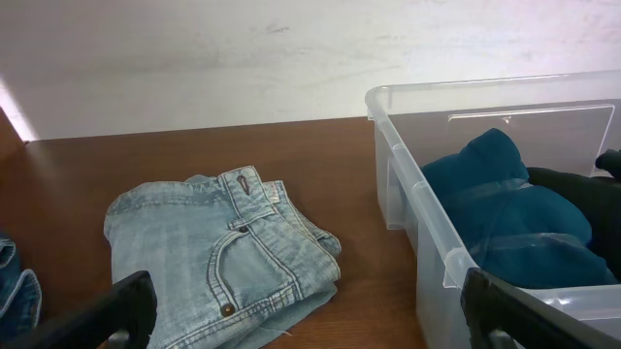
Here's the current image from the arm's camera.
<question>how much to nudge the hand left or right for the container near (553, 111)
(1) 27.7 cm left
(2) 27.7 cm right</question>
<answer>2</answer>
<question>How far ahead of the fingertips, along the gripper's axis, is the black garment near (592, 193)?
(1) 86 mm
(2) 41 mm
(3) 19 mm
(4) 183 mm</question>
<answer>4</answer>
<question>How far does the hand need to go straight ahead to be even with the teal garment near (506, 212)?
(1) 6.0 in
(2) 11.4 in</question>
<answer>1</answer>
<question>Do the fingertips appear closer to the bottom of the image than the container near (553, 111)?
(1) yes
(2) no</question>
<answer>1</answer>
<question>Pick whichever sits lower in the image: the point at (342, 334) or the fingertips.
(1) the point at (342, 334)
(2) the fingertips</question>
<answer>1</answer>
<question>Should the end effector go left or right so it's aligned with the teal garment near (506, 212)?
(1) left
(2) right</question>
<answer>2</answer>
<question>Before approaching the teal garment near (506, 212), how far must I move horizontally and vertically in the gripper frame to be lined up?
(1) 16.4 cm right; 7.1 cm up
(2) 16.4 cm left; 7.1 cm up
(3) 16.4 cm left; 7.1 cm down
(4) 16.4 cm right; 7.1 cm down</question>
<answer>4</answer>
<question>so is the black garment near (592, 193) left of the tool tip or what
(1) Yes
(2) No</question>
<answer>2</answer>
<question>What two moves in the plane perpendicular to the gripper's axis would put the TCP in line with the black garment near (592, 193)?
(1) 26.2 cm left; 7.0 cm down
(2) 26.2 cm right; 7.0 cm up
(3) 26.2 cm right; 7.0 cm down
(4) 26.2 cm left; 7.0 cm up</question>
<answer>3</answer>
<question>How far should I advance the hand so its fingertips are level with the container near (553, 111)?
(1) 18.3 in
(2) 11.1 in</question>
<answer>2</answer>
